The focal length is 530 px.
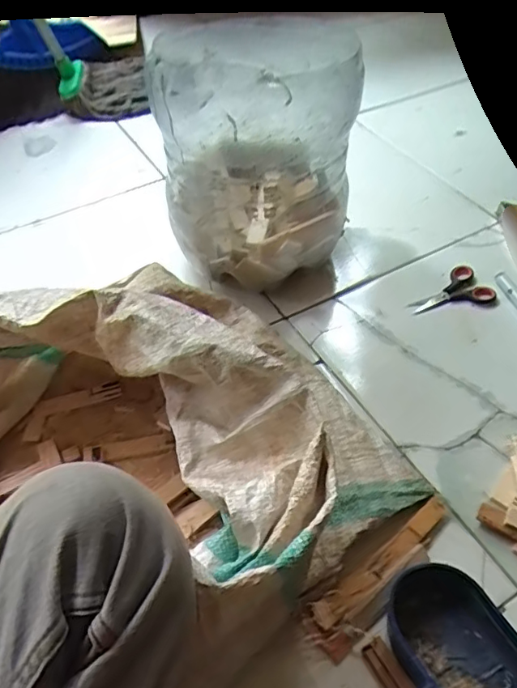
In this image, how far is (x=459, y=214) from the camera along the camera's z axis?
813 mm

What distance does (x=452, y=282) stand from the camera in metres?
0.72

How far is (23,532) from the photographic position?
0.29m

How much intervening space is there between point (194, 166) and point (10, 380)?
336 millimetres

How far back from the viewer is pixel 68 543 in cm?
28.6

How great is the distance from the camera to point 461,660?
437mm

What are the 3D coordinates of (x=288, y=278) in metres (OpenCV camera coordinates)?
(0.040, -0.088, 0.715)

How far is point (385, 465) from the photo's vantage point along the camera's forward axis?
0.53m

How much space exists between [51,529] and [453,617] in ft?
1.16

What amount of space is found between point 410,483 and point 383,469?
2.9cm

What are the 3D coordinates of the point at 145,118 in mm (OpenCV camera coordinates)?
(-215, -430, 1007)

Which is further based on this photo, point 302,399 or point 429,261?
point 429,261

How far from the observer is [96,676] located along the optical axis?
0.28 meters

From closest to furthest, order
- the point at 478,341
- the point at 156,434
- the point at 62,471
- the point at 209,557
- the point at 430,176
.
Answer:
the point at 62,471
the point at 209,557
the point at 156,434
the point at 478,341
the point at 430,176

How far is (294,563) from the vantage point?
14.22 inches

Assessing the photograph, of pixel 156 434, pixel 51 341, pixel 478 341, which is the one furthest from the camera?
pixel 478 341

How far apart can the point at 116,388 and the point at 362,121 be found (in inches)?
25.09

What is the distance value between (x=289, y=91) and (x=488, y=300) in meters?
0.38

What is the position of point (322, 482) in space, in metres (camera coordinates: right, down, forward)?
(0.050, 0.107, 0.411)

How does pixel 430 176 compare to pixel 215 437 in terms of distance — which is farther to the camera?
pixel 430 176

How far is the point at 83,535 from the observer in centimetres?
29.0

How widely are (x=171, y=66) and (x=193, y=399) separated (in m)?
0.36

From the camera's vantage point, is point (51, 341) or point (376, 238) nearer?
point (51, 341)
